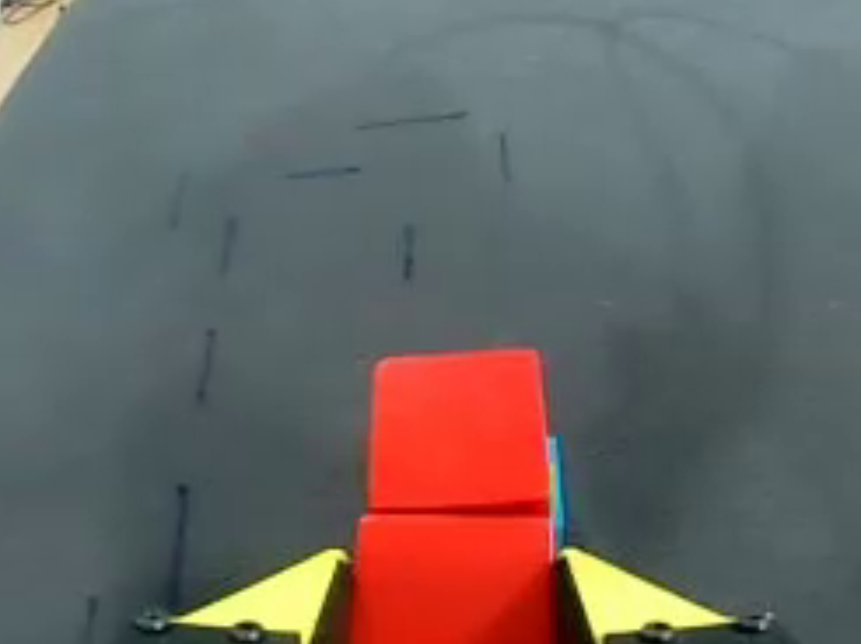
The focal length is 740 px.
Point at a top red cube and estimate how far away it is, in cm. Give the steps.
Location: (460, 421)
Opposite edges: (372, 432), (544, 432)
Span in pixels = 544 - 372 = 172 px
Physical span ~ 3.0 cm
Depth = focal length * physical span / span in pixels = 740 * 3.0 / 172 = 12.9 cm
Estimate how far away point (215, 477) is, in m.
0.255
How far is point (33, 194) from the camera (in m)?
0.375
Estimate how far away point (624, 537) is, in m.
0.227
